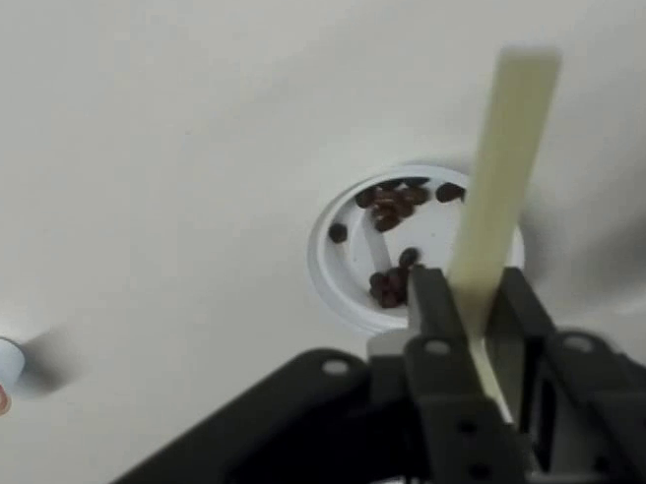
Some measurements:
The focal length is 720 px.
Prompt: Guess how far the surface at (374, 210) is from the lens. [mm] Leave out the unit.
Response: 322

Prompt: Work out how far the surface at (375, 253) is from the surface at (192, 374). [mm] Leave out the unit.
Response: 138

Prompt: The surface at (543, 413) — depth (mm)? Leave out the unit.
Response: 132

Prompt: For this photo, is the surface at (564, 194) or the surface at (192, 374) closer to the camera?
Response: surface at (564, 194)

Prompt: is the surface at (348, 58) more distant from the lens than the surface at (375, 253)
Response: no

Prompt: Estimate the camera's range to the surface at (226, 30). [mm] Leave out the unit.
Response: 279

